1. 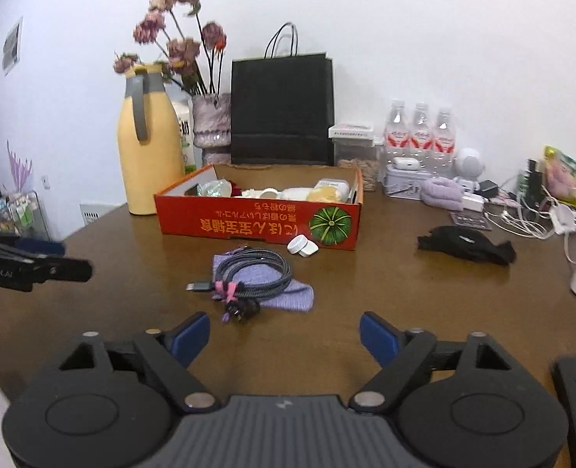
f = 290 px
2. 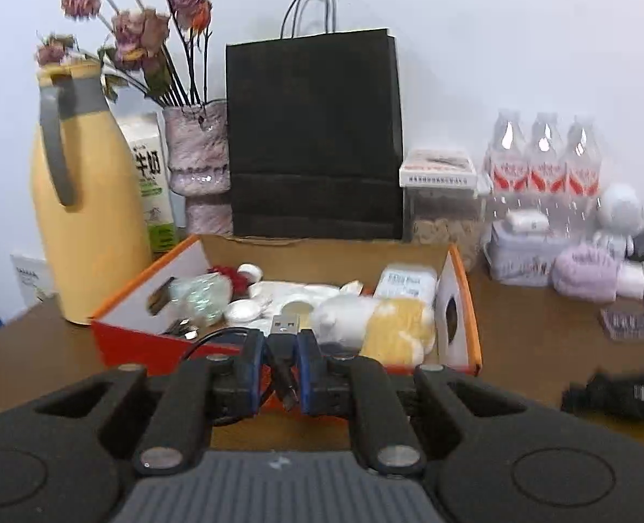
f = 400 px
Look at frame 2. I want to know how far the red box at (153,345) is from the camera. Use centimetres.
30.5 cm
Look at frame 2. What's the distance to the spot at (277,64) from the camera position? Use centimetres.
51.0 cm
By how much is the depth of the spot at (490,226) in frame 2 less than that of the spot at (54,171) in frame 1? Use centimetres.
61.7 cm
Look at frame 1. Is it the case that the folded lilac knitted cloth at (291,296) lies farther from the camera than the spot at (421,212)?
no
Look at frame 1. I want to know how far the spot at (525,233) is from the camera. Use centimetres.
45.0 cm
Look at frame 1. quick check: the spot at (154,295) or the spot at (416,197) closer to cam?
the spot at (154,295)
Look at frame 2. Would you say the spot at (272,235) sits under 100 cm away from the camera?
yes
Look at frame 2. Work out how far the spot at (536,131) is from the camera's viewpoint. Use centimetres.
50.9 cm
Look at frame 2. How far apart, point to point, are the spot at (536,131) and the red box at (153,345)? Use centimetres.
55.4 cm
